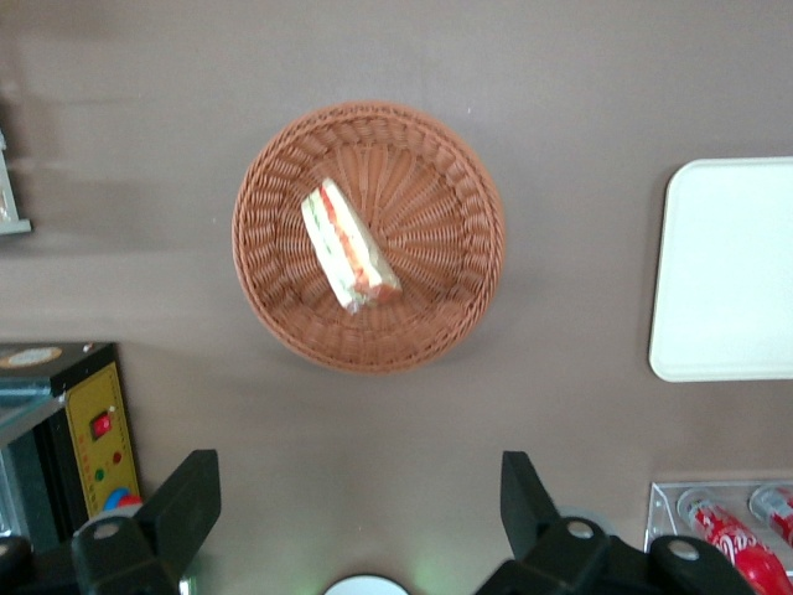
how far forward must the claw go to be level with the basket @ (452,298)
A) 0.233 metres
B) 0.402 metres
B) 0.402 metres
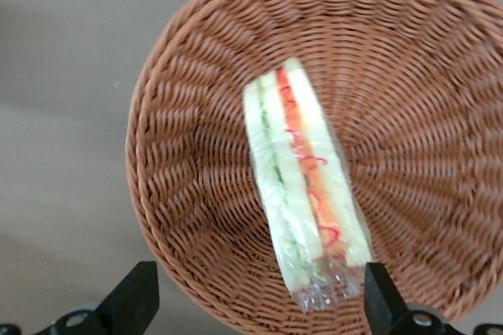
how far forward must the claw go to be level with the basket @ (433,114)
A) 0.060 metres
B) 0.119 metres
B) 0.119 metres
